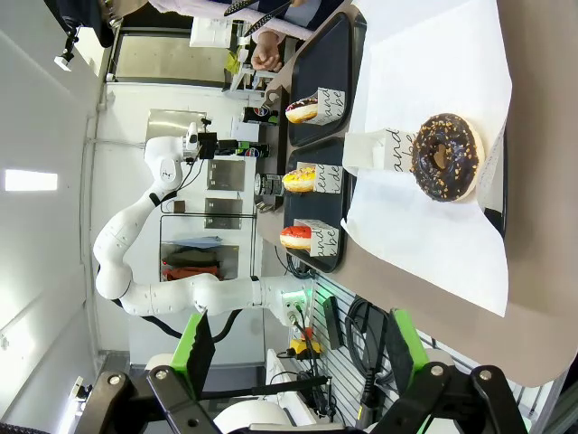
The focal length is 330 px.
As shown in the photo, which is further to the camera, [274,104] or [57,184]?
[57,184]

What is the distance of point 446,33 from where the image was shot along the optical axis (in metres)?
0.32

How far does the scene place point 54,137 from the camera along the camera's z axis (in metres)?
1.86

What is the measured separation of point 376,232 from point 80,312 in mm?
2786

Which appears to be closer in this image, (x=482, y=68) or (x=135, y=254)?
(x=482, y=68)

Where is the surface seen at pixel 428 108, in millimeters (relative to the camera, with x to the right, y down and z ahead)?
(170, -141, 360)

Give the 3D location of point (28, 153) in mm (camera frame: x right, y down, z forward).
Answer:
(-1632, -438, 1544)

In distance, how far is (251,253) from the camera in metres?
3.15

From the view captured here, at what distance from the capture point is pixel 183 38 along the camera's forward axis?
2847 mm

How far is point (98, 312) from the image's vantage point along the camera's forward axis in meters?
2.75

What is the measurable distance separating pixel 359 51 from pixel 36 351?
92.59 inches

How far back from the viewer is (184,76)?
2.90 metres

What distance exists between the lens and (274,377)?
1.27 meters

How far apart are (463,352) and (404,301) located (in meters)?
0.12

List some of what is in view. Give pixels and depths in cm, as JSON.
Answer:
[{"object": "rectangular light panel", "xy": [27, 180], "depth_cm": 156.5}]

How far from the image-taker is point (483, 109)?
11.02 inches

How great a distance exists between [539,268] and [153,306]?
107.8cm

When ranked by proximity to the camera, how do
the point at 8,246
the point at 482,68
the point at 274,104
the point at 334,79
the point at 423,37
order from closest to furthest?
the point at 482,68 < the point at 423,37 < the point at 334,79 < the point at 274,104 < the point at 8,246
